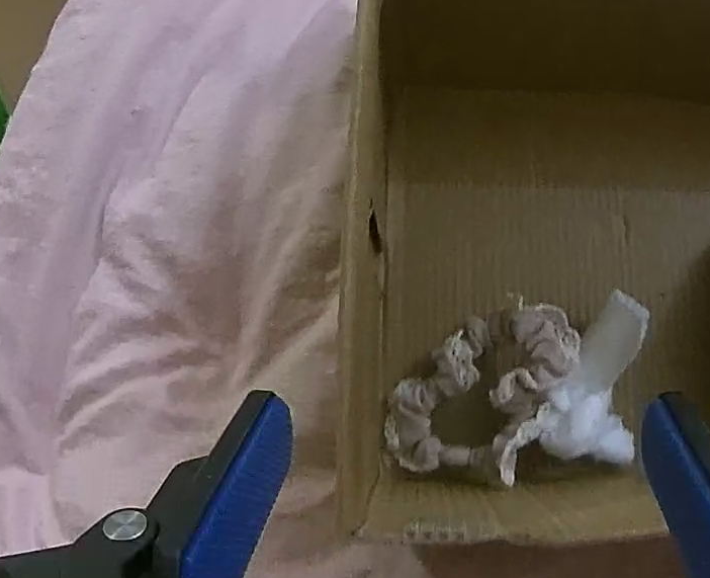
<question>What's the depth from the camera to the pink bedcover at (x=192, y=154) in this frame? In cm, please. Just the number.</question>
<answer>31.9</answer>
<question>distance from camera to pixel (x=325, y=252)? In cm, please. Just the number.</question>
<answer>28.8</answer>
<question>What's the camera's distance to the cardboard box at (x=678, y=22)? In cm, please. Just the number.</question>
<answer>20.1</answer>
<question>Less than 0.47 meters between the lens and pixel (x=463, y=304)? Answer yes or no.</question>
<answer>Yes</answer>
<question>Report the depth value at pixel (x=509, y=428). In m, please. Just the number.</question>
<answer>0.217</answer>
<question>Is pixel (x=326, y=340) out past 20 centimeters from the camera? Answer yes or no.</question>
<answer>Yes</answer>
